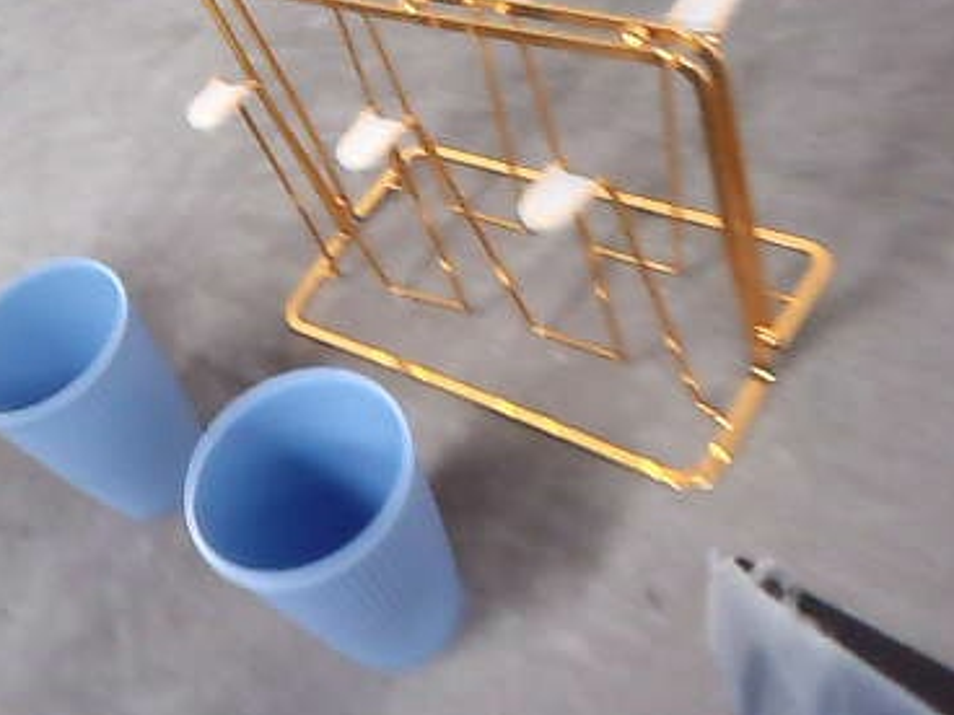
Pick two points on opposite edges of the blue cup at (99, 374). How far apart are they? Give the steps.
Actual size ≈ 7.4 cm
Endpoints: (43, 462), (138, 316)
Size in the image = √((138 - 43)² + (462 - 316)²) = 174 px
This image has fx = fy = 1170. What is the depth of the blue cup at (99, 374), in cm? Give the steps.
Depth = focal length × actual size / size in the image = 1170 × 7.4 / 174 = 49.8 cm
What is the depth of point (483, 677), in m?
0.44
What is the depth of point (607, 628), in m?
0.44
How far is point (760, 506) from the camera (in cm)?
44.3
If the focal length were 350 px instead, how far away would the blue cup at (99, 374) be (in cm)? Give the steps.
Depth = focal length × actual size / size in the image = 350 × 7.4 / 174 = 14.9 cm
